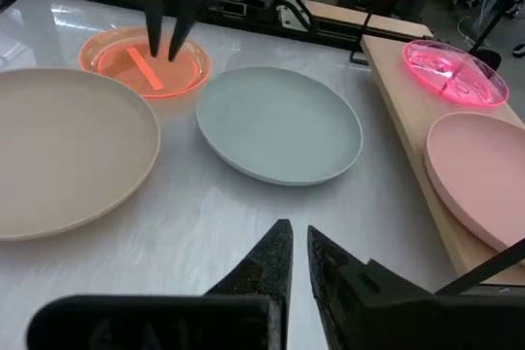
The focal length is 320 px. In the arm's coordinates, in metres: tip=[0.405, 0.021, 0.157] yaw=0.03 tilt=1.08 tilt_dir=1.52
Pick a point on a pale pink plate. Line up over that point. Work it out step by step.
Pale pink plate: at (501, 174)
Going straight down, the gripper lands at: (242, 343)
Offset right in the image ~ 0.260 m
Offset up in the image ~ 0.162 m
Image right, in the arm's axes = (cos(yaw), sin(yaw)) = (cos(0.03), sin(0.03)) = (1.000, 0.030)
Image up, in the arm's axes = (-sin(yaw), cos(yaw)) = (-0.030, 1.000)
Move = offset right * image right + offset up * image up = 0.260 * (1.000, 0.030) + 0.162 * (-0.030, 1.000) = (0.255, 0.170) m
New position = tip + move = (0.405, 0.021) + (0.255, 0.170) = (0.660, 0.191) m
Length of the move = sqrt(0.255**2 + 0.170**2) = 0.306 m
Lined up to begin with (within 0.02 m)? 0.306 >= 0.02, so no
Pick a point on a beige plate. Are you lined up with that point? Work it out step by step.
Beige plate: at (55, 127)
Going straight down, the gripper lands at: (242, 343)
Offset right in the image ~ -0.191 m
Offset up in the image ~ 0.175 m
Image right, in the arm's axes = (cos(yaw), sin(yaw)) = (cos(0.03), sin(0.03)) = (1.000, 0.030)
Image up, in the arm's axes = (-sin(yaw), cos(yaw)) = (-0.030, 1.000)
Move = offset right * image right + offset up * image up = -0.191 * (1.000, 0.030) + 0.175 * (-0.030, 1.000) = (-0.196, 0.169) m
New position = tip + move = (0.405, 0.021) + (-0.196, 0.169) = (0.209, 0.190) m
Length of the move = sqrt((-0.196)**2 + 0.169**2) = 0.259 m
Lined up (within 0.02 m)? 0.259 >= 0.02, so no
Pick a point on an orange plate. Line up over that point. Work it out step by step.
Orange plate: at (114, 56)
Going straight down, the gripper lands at: (242, 343)
Offset right in the image ~ -0.180 m
Offset up in the image ~ 0.314 m
Image right, in the arm's axes = (cos(yaw), sin(yaw)) = (cos(0.03), sin(0.03)) = (1.000, 0.030)
Image up, in the arm's axes = (-sin(yaw), cos(yaw)) = (-0.030, 1.000)
Move = offset right * image right + offset up * image up = -0.180 * (1.000, 0.030) + 0.314 * (-0.030, 1.000) = (-0.189, 0.309) m
New position = tip + move = (0.405, 0.021) + (-0.189, 0.309) = (0.216, 0.330) m
Length of the move = sqrt((-0.189)**2 + 0.309**2) = 0.362 m
Lined up to begin with (within 0.02 m)? 0.362 >= 0.02, so no
